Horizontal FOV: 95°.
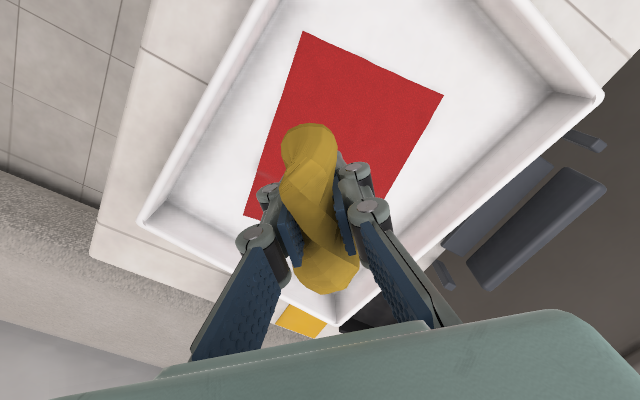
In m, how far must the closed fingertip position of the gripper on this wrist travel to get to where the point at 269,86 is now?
0.259

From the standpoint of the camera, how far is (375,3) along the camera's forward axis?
1.107ft

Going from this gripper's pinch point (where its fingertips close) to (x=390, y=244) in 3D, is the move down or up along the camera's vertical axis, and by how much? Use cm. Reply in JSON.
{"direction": "down", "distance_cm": 2.2}

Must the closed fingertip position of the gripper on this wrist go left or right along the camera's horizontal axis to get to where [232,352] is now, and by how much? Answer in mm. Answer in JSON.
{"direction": "left", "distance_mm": 24}

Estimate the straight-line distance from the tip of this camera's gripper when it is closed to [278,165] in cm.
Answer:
26.9

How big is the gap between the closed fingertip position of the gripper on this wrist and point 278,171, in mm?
272

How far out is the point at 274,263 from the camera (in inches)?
4.59

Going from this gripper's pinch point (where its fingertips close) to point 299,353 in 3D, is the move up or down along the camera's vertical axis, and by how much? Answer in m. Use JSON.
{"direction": "down", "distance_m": 0.034}

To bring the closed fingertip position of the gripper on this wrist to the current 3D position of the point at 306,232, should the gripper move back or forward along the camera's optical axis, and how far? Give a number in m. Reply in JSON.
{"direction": "back", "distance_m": 0.043}

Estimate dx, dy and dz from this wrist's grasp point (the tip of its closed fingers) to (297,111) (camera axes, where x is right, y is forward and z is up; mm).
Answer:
(-29, 224, 111)

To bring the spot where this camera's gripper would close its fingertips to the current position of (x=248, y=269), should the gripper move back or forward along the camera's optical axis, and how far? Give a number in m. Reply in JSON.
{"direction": "back", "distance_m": 0.071}

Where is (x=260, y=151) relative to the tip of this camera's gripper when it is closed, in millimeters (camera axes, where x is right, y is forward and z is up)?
(-84, 251, 62)

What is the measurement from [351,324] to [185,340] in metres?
0.986

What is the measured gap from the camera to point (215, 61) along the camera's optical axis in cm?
37.6

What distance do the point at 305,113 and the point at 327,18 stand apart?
0.113 meters

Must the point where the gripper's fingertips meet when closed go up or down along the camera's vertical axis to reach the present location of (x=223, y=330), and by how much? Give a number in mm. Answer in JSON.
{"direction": "down", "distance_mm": 44}

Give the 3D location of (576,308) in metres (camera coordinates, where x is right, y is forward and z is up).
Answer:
(0.584, 0.667, -0.247)

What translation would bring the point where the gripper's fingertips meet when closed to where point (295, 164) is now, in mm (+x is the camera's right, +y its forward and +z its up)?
(-9, -49, 7)

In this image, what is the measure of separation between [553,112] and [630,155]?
0.577m

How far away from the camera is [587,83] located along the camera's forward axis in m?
0.316
